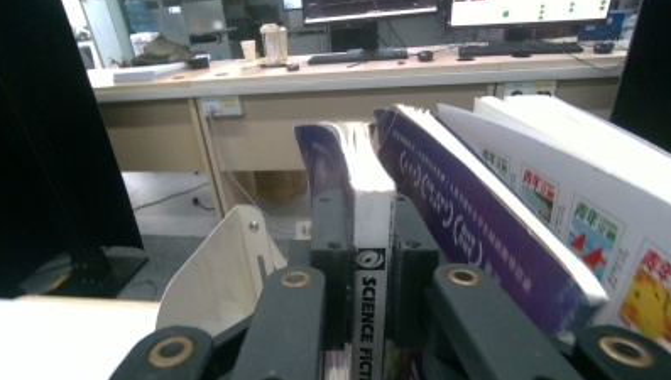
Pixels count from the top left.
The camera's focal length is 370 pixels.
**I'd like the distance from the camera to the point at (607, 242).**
13.8cm

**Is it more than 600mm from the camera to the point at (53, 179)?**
yes

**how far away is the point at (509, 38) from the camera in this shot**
169.6cm

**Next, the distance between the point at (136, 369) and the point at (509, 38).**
197.4cm

